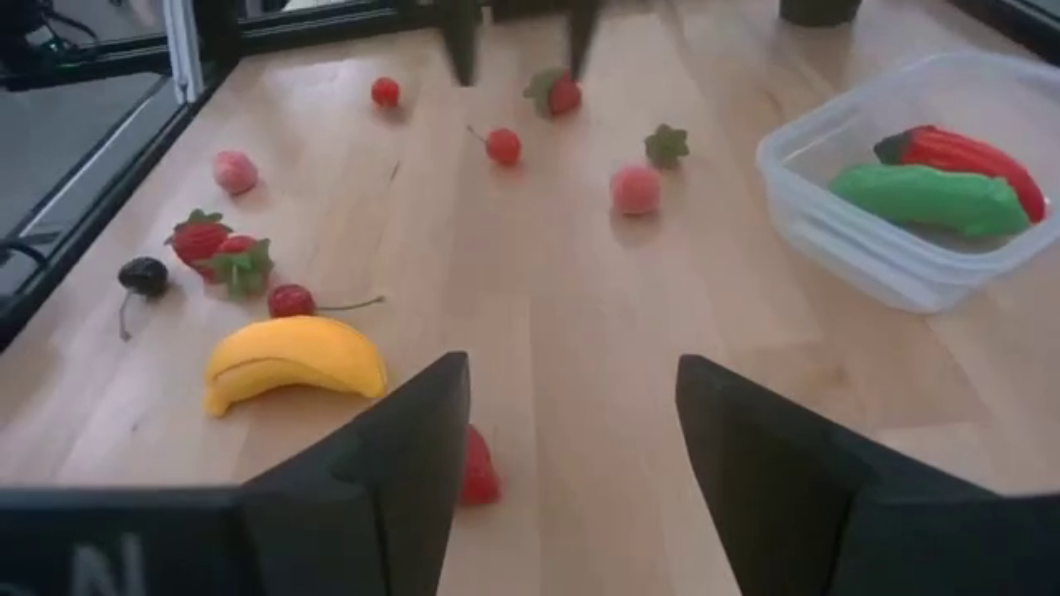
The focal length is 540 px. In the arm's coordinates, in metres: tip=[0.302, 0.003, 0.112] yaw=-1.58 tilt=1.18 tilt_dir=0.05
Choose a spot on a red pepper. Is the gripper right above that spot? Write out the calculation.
Red pepper: pixel (963, 153)
Going straight down, the gripper lands at: (606, 592)
Offset right in the picture: about 0.215 m
Offset up in the picture: about 0.196 m
Picture right, in the arm's axes = (cos(yaw), sin(yaw)) = (cos(-1.58), sin(-1.58)) = (-0.009, -1.000)
Picture up, in the arm's axes = (-sin(yaw), cos(yaw)) = (1.000, -0.009)
Move = offset right * picture right + offset up * picture up = 0.215 * (-0.009, -1.000) + 0.196 * (1.000, -0.009) = (0.194, -0.217) m
Target = tip + move = (0.302, 0.003) + (0.194, -0.217) = (0.496, -0.214) m
Length of the move = sqrt(0.194^2 + (-0.217)^2) = 0.291 m
Lined up (within 0.02 m)? 0.291 >= 0.02, so no
